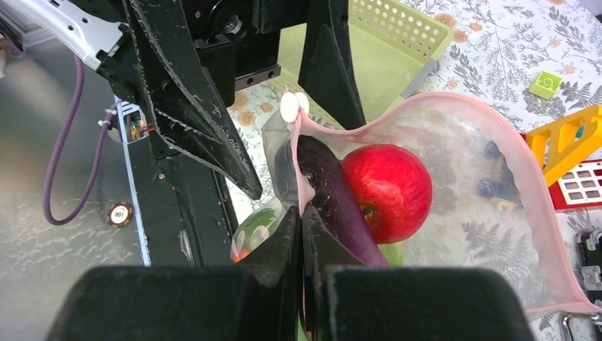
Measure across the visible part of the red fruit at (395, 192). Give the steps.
Actual size ≈ 6.1 cm
Edges: (373, 144), (414, 233)
Size in the image = √((414 − 373)² + (233 − 144)²) = 98 px
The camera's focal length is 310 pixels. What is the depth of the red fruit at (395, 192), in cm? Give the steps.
Depth = focal length × actual size ÷ size in the image = 310 × 6.1 ÷ 98 = 19.3 cm
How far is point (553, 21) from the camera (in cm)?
54.3
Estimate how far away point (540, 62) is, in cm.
51.5
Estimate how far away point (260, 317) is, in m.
0.042
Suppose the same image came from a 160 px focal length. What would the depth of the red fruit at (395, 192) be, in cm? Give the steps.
Depth = focal length × actual size ÷ size in the image = 160 × 6.1 ÷ 98 = 10.0 cm
